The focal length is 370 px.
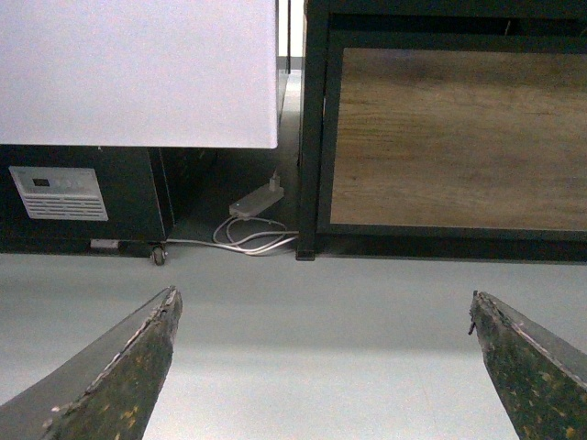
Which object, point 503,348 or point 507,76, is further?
point 507,76

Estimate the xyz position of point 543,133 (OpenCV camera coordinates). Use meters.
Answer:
(0.566, -0.203, 0.818)

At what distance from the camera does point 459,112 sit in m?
0.795

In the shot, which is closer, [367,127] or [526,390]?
[526,390]

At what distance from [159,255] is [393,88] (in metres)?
0.702

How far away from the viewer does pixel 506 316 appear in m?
0.085

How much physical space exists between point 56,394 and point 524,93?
943 mm

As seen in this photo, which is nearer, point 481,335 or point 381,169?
point 481,335

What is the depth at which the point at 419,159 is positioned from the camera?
858 mm

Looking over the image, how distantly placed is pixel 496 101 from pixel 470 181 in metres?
0.191

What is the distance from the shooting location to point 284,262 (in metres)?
0.981

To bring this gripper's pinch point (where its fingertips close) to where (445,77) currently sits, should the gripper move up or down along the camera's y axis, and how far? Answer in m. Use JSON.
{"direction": "up", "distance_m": 0.326}

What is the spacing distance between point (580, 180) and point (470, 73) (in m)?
0.405

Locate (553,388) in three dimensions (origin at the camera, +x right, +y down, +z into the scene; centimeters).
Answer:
(5.2, 3.3, 7.2)

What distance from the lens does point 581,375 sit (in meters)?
0.067

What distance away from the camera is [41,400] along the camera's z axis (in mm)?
60

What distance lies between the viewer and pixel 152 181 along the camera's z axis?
2.912 feet

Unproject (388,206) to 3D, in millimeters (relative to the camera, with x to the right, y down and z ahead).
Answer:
(242, -43, 927)

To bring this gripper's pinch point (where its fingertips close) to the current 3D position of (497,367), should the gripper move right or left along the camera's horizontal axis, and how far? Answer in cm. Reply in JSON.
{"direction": "right", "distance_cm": 4.1}

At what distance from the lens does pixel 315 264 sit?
97.1cm

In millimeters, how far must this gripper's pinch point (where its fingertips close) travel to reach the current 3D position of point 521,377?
49

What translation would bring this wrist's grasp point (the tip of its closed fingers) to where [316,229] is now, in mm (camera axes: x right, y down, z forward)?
(53, -6, 833)

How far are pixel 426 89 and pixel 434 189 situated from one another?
9.61 inches

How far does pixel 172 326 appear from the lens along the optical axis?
0.310 feet
